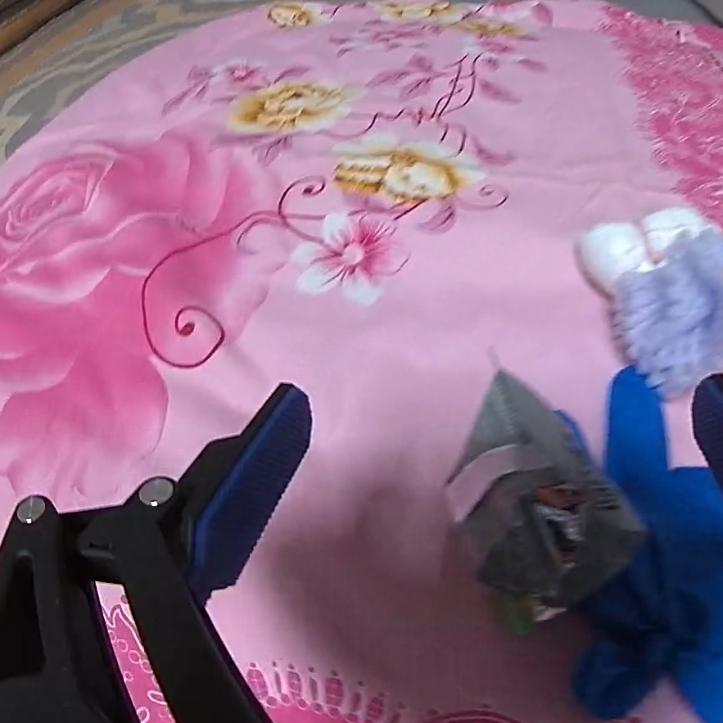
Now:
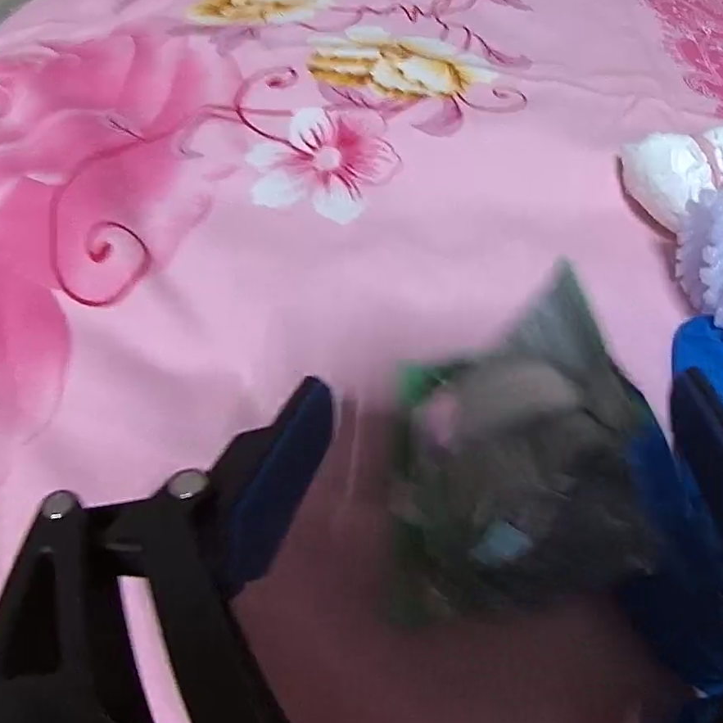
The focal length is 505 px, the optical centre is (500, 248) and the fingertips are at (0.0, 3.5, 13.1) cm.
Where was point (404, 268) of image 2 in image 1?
[410, 337]
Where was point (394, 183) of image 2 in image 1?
[403, 272]
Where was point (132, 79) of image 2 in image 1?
[190, 185]
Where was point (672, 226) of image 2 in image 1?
[613, 296]
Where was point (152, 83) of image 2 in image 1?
[208, 189]
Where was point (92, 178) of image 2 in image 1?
[171, 270]
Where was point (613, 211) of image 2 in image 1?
[571, 285]
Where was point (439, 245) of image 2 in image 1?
[436, 319]
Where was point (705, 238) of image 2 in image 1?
[627, 309]
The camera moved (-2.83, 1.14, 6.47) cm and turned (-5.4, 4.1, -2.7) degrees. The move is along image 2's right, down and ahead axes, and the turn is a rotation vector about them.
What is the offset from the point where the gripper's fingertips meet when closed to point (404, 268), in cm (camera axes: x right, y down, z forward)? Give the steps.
Same point in image 1: (410, 337)
Lens distortion: small
Corrected for the turn = (410, 337) rotated by (5.4, -4.1, 2.7) degrees = (370, 284)
Disparity in x = 370 - 404 = -34 px
Pixels from centre = 370 - 500 = -130 px
Depth = (focal length * move right - pixels from centre * move ahead) / disparity = (505 * (-2.83) - (-130) * 6.47) / (-34) = (-1429.15 - (-841.1)) / (-34) = -588.05 / (-34) = 17.3 cm
Right of the camera = (x - centre x) * depth / focal length = (404 - 500) * 17.3 / 505 = -3.3 cm
Down from the camera = (y - centre y) * depth / focal length = (268 - 248) * 17.3 / 505 = 0.7 cm
Offset = (right, down, depth) - fingertips = (-3.3, 0.7, 17.3) - (0.0, 3.5, 13.1) = (-3.3, -2.8, 4.2) cm
Is that point where the fingertips would close? no
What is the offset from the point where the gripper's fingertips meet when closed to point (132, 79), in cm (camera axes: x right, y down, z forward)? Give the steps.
Same point in image 1: (190, 185)
Lens distortion: too large to triangulate
Depth by eye ≈ 20.5 cm
Right of the camera ≈ -19.7 cm
Down from the camera ≈ -9.0 cm
Offset = (right, down, depth) - fingertips = (-19.7, -9.0, 20.5) - (0.0, 3.5, 13.1) = (-19.7, -12.5, 7.4) cm
Is that point where the fingertips would close? no
